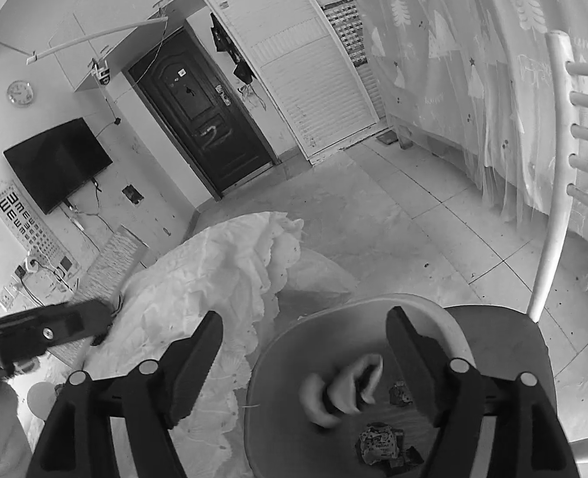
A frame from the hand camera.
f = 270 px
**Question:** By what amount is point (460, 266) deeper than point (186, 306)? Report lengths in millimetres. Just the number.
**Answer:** 693

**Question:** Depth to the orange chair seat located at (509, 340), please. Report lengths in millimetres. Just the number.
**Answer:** 302

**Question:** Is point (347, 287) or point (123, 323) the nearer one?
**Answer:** point (123, 323)

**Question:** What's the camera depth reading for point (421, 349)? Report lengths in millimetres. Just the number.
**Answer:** 80

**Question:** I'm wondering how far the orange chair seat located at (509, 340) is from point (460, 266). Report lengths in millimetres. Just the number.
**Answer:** 694

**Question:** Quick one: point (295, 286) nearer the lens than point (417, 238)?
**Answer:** Yep

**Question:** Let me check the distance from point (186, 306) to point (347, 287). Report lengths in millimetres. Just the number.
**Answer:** 257

